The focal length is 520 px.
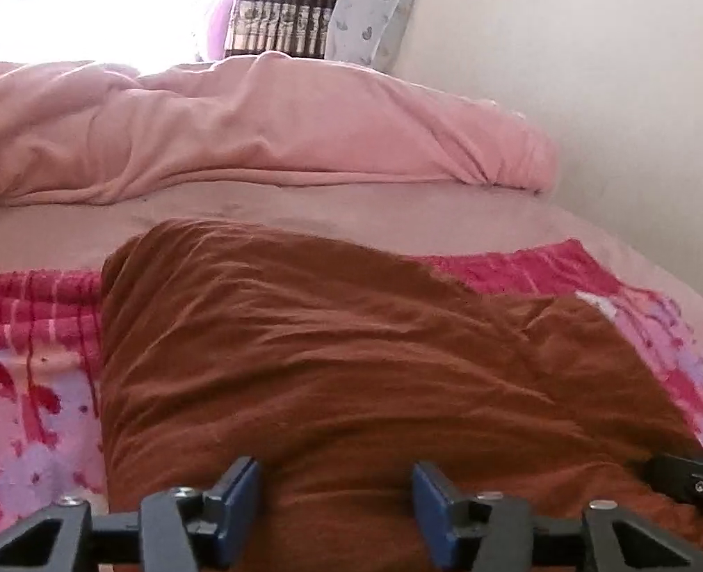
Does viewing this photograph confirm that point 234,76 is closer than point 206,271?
No

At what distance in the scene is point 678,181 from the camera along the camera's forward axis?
112.1 cm

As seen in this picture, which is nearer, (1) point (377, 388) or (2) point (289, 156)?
(1) point (377, 388)

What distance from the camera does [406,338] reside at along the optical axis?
0.211m

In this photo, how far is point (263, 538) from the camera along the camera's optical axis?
13.2 cm

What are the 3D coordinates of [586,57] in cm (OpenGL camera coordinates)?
(70.3, 70.6, -134.4)

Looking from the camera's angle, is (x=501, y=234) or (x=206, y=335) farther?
(x=501, y=234)

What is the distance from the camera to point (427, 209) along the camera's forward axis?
27.94 inches

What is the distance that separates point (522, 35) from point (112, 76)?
4.663 feet

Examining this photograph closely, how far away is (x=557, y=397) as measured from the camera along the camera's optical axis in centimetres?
21.3

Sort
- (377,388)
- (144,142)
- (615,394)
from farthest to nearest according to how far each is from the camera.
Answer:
1. (144,142)
2. (615,394)
3. (377,388)

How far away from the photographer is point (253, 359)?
0.603 ft

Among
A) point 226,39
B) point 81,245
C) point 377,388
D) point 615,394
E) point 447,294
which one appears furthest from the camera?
point 226,39

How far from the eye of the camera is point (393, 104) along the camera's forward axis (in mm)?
783

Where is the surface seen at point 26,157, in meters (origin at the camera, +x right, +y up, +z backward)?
(-0.391, 0.167, -0.529)

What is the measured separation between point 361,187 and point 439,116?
196 mm

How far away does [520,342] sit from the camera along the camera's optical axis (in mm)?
237

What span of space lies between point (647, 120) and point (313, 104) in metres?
0.975

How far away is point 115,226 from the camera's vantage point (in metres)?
0.524

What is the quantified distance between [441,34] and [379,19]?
341 millimetres

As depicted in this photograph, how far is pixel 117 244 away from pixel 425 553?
46.0 centimetres

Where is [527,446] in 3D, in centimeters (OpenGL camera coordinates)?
(6.4, -5.6, -17.2)

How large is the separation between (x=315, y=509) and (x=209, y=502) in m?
0.045
